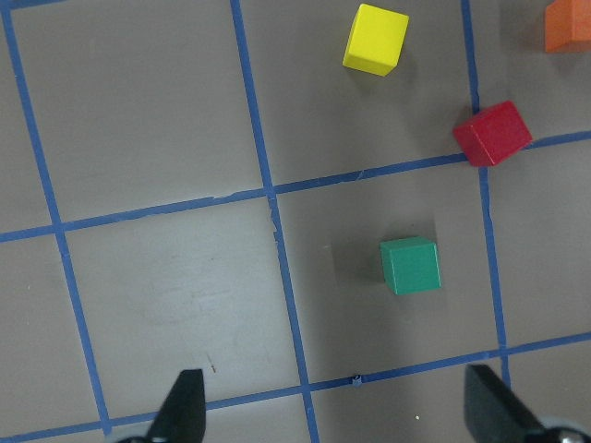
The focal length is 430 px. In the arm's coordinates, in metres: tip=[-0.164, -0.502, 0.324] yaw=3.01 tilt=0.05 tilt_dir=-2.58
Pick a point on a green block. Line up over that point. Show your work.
Green block: pixel (409, 258)
Going straight down, the gripper lands at: (299, 250)
Gap right in the picture ≈ 0.111 m
Gap up in the picture ≈ -0.003 m
Picture right, in the arm's axes = (cos(yaw), sin(yaw)) = (cos(3.01), sin(3.01)) = (-0.991, 0.131)
Picture up, in the arm's axes = (-sin(yaw), cos(yaw)) = (-0.131, -0.991)
Move = gap right · picture right + gap up · picture up = 0.111 · (-0.991, 0.131) + (-0.003) · (-0.131, -0.991) = (-0.110, 0.018) m
Target = tip + move = (-0.164, -0.502) + (-0.110, 0.018) = (-0.274, -0.484) m
Length of the move = √((-0.110)² + 0.018²) = 0.111 m
Lined up before the move (within 0.02 m)? 0.111 ≥ 0.02, so no
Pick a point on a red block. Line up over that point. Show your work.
Red block: pixel (495, 133)
Going straight down, the gripper lands at: (299, 250)
Gap right in the picture ≈ 0.198 m
Gap up in the picture ≈ 0.122 m
Picture right, in the arm's axes = (cos(yaw), sin(yaw)) = (cos(3.01), sin(3.01)) = (-0.991, 0.131)
Picture up, in the arm's axes = (-sin(yaw), cos(yaw)) = (-0.131, -0.991)
Move = gap right · picture right + gap up · picture up = 0.198 · (-0.991, 0.131) + 0.122 · (-0.131, -0.991) = (-0.212, -0.095) m
Target = tip + move = (-0.164, -0.502) + (-0.212, -0.095) = (-0.376, -0.597) m
Length of the move = √((-0.212)² + (-0.095)²) = 0.232 m
Lined up before the move (within 0.02 m)? 0.232 ≥ 0.02, so no
